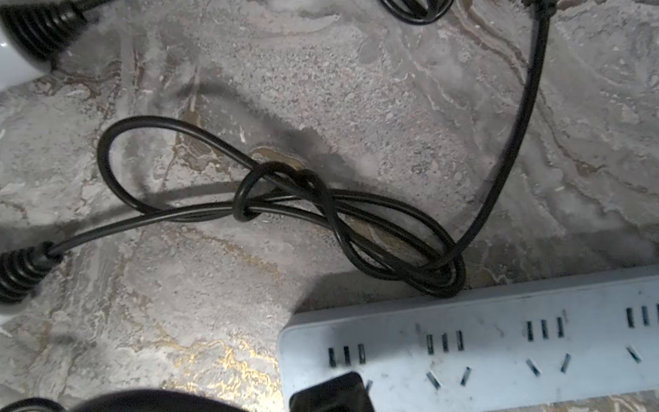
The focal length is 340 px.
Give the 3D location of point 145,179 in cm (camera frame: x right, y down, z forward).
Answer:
(-9.7, -1.3, 18.0)

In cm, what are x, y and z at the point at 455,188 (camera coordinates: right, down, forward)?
(6.6, -0.9, 17.5)

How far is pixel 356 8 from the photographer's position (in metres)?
0.18

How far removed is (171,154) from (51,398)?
133mm

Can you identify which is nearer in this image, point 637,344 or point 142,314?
point 637,344

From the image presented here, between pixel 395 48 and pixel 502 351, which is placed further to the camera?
pixel 395 48

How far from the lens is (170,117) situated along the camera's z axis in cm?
18.2

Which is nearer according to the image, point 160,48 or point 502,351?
point 502,351

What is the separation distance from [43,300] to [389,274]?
0.18m

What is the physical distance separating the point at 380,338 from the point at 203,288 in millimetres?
94

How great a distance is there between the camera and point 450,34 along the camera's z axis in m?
0.18

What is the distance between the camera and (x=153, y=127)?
171 mm

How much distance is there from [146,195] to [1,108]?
0.299 feet

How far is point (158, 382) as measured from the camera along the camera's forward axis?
0.17 m

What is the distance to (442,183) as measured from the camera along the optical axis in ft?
0.57

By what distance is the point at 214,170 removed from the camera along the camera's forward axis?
0.588ft

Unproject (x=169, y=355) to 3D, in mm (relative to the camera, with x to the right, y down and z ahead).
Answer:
(-83, 72, 173)

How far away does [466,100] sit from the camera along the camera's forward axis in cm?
17.8

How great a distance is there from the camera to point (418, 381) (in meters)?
0.14

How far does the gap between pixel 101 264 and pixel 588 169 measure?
0.26 metres

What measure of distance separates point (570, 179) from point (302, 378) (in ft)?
0.53
